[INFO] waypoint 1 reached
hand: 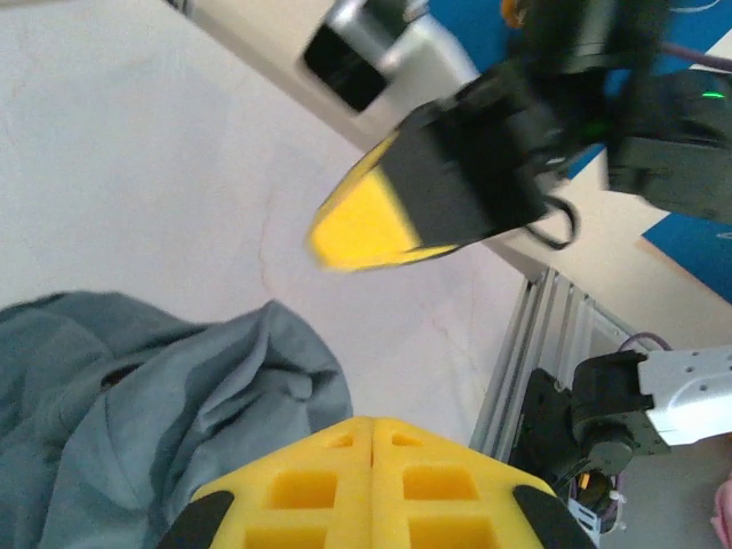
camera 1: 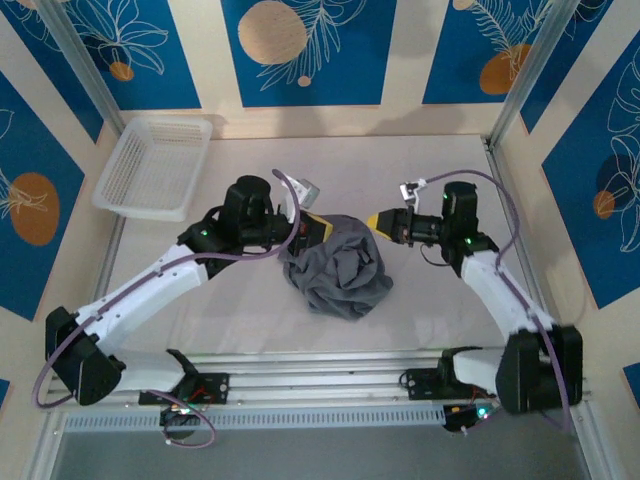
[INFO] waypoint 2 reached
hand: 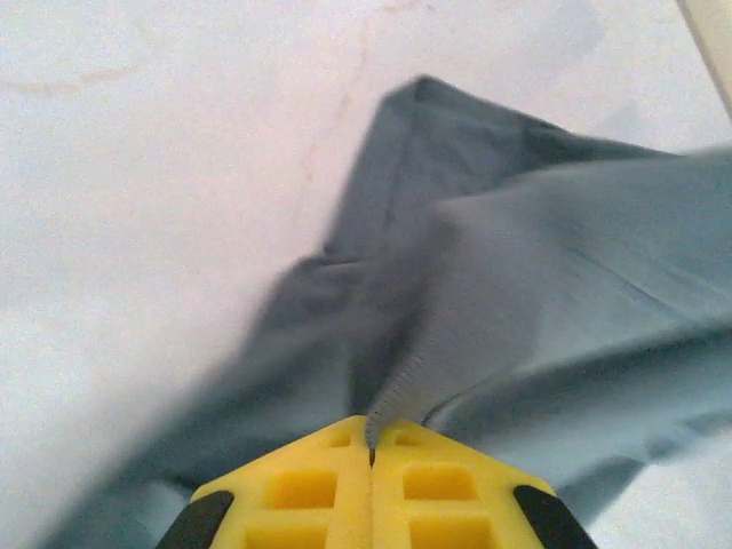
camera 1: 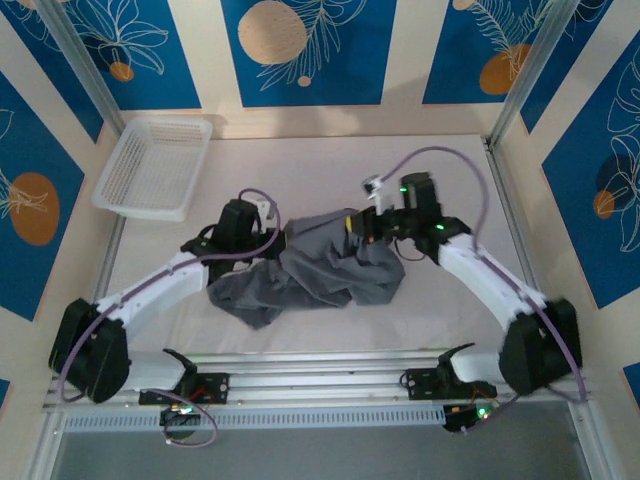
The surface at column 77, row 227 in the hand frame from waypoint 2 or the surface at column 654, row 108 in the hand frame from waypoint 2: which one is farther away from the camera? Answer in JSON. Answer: {"answer": "surface at column 654, row 108 in the hand frame from waypoint 2"}
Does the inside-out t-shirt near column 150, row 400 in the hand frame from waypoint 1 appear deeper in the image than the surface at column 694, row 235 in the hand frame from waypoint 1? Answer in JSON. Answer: {"answer": false}
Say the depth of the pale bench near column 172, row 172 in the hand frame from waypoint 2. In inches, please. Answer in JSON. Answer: {"answer_in": 9.0}
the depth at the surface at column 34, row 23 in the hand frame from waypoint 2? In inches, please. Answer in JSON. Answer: {"answer_in": 8.6}
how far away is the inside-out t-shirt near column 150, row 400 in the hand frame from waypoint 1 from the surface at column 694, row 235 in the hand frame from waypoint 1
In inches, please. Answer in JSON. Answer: {"answer_in": 25.9}
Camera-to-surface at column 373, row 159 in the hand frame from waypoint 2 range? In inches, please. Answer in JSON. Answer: {"answer_in": 11.2}
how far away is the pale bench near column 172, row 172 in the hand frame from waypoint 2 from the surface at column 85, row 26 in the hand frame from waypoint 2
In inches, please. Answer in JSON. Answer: {"answer_in": 3.4}
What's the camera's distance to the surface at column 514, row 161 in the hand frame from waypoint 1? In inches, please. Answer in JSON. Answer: {"answer_in": 7.1}
